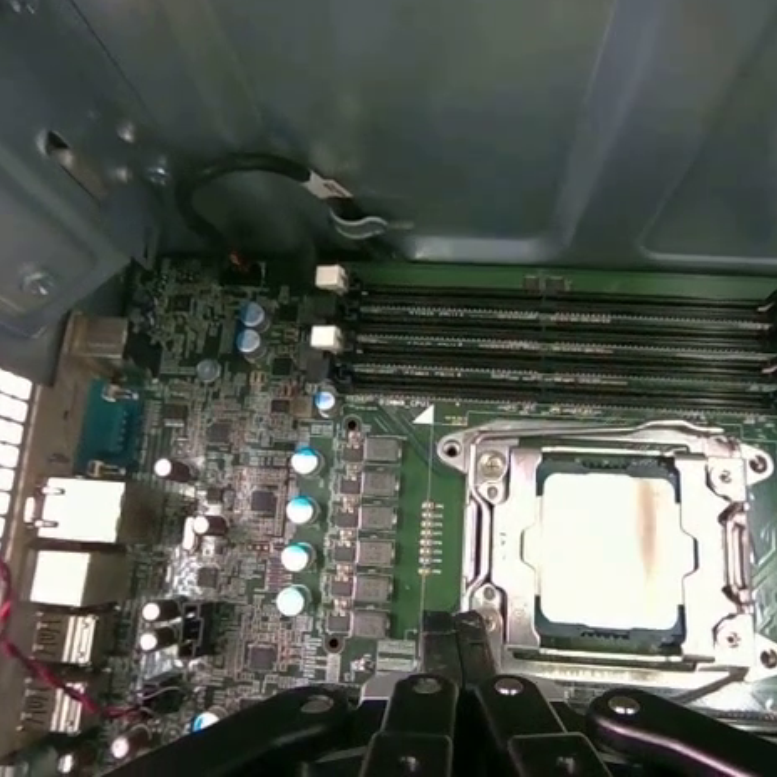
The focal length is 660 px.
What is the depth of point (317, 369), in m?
0.200
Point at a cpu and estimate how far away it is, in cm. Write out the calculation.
Pixel: (608, 560)
Edge pixels: (524, 551), (694, 551)
Span in the image = 694 − 524 = 170 px
Physical span ≈ 4.9 cm
Depth = focal length × physical span / span in the image = 660 × 4.9 / 170 = 19.0 cm
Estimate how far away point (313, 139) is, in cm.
16.8
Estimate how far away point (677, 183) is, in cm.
17.4
